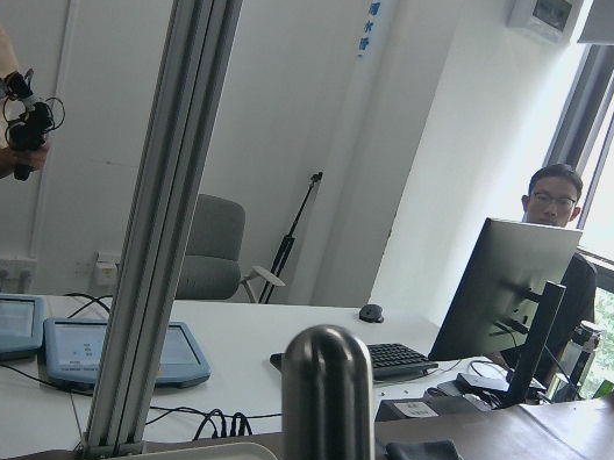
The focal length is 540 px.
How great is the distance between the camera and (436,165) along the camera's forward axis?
8.313 feet

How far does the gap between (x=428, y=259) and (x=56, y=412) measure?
6.974 feet

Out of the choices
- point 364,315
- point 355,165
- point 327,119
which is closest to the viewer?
point 364,315

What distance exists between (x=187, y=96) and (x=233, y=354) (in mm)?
776

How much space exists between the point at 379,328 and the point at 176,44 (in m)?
1.253

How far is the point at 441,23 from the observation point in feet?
7.814

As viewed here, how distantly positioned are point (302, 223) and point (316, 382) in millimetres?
2977

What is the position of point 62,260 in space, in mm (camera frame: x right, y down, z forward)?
(-1160, 146, 2525)

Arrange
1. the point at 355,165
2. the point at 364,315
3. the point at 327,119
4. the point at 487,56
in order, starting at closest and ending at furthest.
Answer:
the point at 364,315
the point at 487,56
the point at 355,165
the point at 327,119

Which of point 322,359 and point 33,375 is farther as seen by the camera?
point 33,375

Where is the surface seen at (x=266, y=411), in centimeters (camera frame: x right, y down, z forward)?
(-7.6, 34.4, 101.3)

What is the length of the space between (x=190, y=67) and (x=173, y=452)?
0.451 metres

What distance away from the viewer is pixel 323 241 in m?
2.784

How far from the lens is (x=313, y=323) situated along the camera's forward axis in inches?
60.43

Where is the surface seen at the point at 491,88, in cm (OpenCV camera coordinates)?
(85.5, -65.6, 256.2)

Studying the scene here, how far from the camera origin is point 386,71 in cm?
259.8

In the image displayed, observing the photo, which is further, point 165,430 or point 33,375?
point 33,375

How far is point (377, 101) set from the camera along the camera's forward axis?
2.628m

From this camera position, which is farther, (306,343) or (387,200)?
(387,200)

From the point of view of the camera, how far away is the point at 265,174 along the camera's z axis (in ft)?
9.610

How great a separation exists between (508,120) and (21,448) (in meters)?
2.546

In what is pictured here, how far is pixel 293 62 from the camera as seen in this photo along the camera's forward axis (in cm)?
280.5

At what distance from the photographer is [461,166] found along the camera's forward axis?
262.6 centimetres
